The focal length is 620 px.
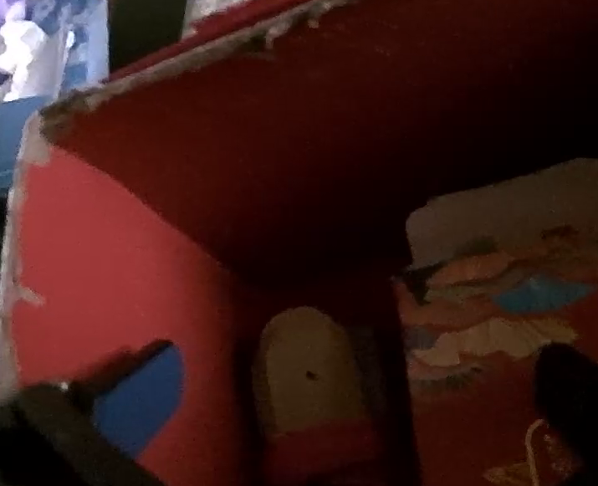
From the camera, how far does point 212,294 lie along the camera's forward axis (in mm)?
220

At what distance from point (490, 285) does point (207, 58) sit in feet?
0.332

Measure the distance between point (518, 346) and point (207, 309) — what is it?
0.105 m

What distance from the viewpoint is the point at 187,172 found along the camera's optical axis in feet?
0.604

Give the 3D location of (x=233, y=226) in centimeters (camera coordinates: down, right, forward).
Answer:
(-0.6, -2.2, 21.3)

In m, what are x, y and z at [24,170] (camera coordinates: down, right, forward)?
(-0.017, -0.071, 0.149)

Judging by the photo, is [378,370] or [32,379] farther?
[378,370]

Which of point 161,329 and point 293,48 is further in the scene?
point 161,329

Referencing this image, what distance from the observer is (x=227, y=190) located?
0.638 feet

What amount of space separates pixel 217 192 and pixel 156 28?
0.495 metres

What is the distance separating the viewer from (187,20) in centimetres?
38.2

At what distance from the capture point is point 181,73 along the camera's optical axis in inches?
5.72

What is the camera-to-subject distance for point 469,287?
0.581 feet

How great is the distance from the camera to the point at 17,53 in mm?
440

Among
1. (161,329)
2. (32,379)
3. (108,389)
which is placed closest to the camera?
(108,389)

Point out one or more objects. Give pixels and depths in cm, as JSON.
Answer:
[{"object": "red cardboard box", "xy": [347, 112], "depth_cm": 16.6}, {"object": "red patterned carton", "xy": [539, 313], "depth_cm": 16.4}]

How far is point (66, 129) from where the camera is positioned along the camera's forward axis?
0.518 ft

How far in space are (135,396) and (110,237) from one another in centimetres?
7.2
